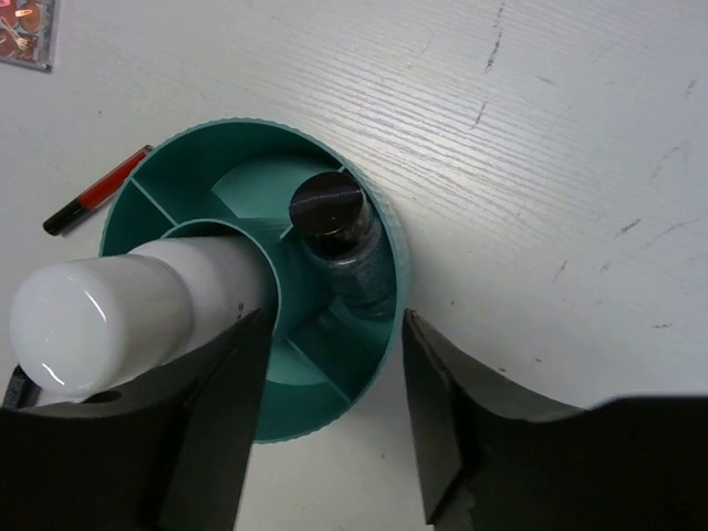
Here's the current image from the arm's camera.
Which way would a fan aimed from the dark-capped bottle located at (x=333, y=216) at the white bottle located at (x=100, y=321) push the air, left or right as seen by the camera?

left

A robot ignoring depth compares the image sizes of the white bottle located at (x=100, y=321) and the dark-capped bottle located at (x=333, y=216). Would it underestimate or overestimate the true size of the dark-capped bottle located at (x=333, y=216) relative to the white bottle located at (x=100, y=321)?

underestimate

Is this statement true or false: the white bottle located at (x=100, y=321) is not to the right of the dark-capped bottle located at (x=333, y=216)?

true

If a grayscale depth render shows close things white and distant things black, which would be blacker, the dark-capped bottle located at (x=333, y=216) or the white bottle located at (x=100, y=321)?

the dark-capped bottle

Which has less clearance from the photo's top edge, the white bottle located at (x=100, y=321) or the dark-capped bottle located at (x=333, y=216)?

the dark-capped bottle

